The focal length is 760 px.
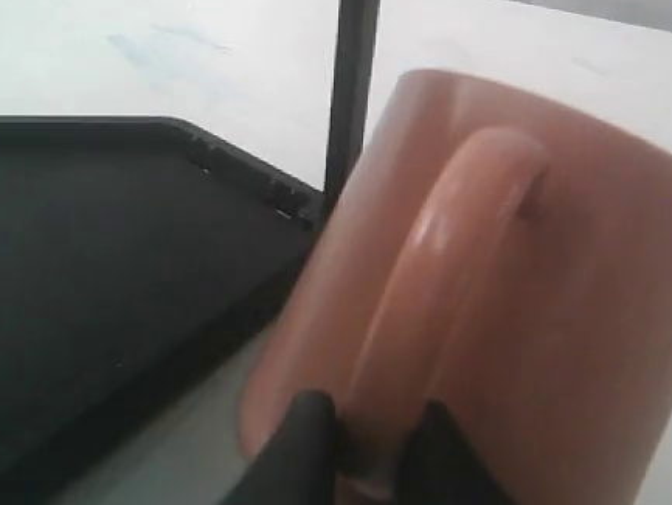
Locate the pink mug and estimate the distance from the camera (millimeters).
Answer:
[575,328], 116 millimeters

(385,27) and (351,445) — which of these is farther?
(385,27)

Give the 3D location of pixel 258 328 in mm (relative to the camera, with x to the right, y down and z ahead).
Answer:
(-31, 30, 305)

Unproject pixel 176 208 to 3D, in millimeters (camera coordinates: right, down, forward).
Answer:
(-70, -19, 341)

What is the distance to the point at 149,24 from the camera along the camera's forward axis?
20.53 inches

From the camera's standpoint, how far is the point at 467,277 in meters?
0.104

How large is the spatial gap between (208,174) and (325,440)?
0.913ft

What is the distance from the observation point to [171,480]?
0.817 feet

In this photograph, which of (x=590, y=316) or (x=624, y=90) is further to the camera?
(x=624, y=90)

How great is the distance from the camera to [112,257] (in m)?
0.308

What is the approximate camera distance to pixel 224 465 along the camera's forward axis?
0.255 meters

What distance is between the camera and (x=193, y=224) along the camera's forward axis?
0.334 meters

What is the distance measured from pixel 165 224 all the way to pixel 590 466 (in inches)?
9.59

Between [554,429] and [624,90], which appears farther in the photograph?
[624,90]

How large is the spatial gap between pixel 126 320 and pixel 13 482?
7.0 cm

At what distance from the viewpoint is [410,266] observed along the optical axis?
0.105 m

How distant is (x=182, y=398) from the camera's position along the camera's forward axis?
10.81 inches
